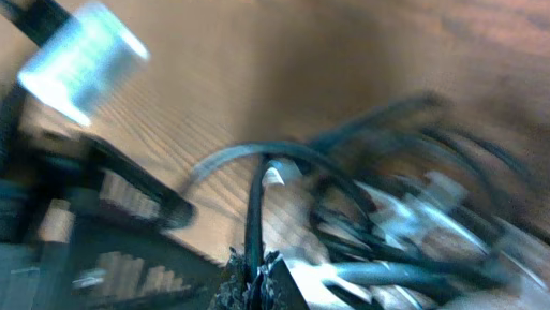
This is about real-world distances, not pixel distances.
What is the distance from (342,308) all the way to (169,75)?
291 mm

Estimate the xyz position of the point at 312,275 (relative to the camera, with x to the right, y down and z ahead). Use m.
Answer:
(0.026, 0.084, 0.244)

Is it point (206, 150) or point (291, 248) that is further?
point (206, 150)

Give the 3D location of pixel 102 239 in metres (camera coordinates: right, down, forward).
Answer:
(-0.056, 0.028, 0.108)

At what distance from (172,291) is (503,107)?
0.654 feet

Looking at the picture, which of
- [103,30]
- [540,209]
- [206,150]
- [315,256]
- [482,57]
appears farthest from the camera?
[206,150]

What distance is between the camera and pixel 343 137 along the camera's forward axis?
9.99 inches

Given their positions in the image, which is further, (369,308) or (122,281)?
(369,308)

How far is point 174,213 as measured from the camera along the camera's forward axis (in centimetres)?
21.5

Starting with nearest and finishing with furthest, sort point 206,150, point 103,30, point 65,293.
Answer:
1. point 65,293
2. point 103,30
3. point 206,150

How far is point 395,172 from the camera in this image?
0.229 m

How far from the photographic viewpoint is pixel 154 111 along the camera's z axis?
0.383m

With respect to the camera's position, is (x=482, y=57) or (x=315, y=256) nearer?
(x=482, y=57)

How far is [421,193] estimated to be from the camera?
218mm

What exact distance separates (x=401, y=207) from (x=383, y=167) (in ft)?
0.091

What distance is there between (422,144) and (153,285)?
6.96 inches

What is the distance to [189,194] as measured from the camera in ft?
1.070

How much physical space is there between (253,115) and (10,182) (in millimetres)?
206

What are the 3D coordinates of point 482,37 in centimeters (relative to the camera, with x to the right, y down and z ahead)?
(12.4, -7.1, 21.8)

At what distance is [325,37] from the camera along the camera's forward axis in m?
0.279

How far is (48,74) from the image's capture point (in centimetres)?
12.3

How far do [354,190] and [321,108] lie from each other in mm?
68

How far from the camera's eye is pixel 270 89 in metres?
0.299
